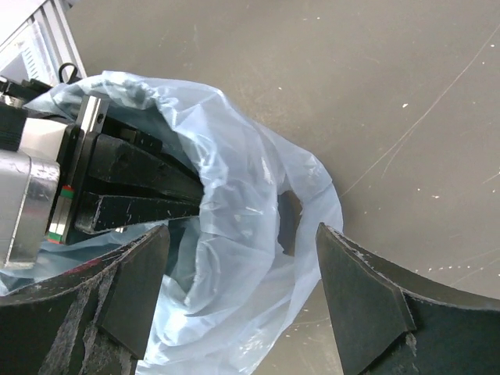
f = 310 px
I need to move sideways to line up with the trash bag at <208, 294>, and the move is 0.019 m left.
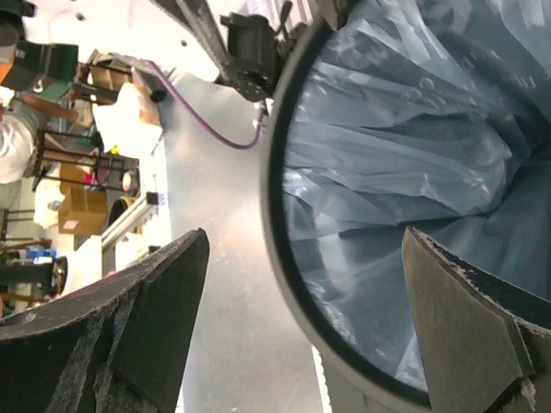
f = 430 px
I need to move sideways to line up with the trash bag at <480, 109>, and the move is 0.115 m right.
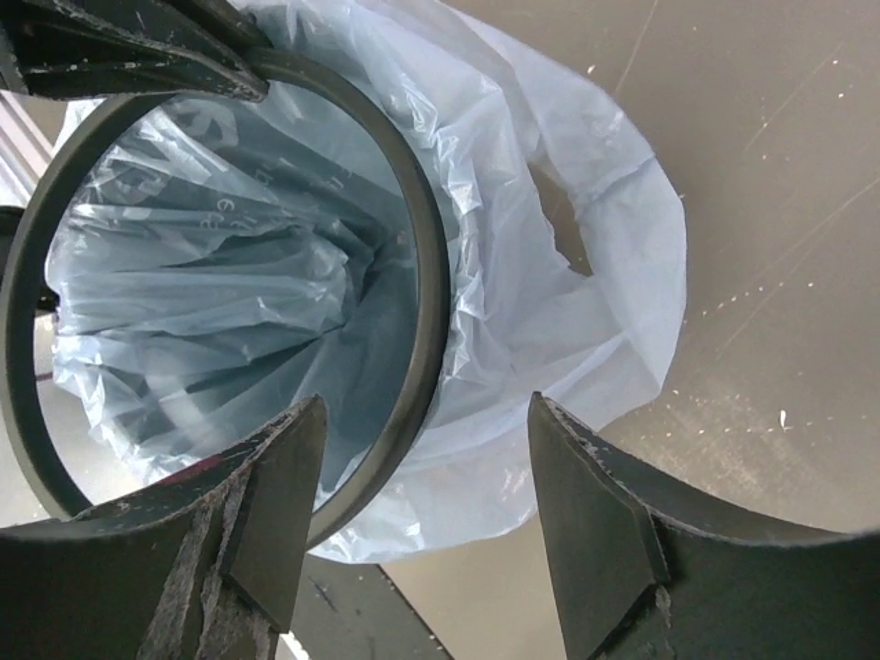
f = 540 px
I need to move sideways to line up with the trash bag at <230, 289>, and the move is 0.105 m left.
